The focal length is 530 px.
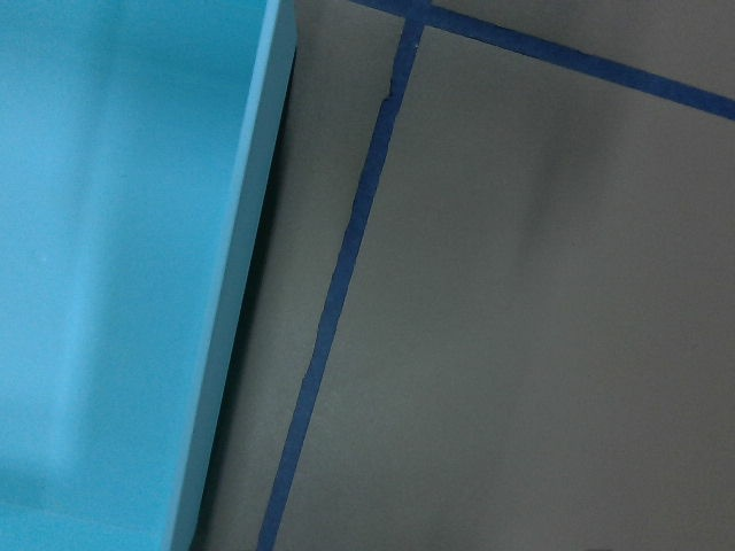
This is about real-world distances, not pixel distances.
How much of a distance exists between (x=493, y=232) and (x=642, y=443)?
0.158 metres

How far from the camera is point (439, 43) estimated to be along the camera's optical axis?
28.0 cm

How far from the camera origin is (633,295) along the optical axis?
0.994 ft

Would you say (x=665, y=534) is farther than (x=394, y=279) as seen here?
Yes

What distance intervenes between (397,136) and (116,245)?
0.545ft

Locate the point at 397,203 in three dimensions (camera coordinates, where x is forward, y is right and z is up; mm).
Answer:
(293, 16, 39)

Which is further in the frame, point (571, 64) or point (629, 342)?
point (629, 342)

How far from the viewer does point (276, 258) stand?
0.297 m

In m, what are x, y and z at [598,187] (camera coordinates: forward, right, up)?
(0.293, 0.127, 0.048)

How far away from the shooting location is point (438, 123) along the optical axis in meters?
0.287

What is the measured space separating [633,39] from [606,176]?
72 millimetres

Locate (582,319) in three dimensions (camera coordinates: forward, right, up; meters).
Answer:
(0.305, 0.123, -0.026)

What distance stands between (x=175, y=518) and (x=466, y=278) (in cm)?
18.6

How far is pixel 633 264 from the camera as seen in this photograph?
30.0 cm

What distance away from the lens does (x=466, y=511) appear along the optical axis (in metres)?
0.322

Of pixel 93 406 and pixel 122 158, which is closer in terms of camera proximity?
pixel 122 158

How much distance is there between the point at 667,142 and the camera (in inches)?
11.41

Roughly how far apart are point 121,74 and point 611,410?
33.3 cm

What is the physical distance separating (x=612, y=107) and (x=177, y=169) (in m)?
0.238

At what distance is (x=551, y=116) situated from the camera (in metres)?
0.287

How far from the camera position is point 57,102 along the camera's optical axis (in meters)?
0.281
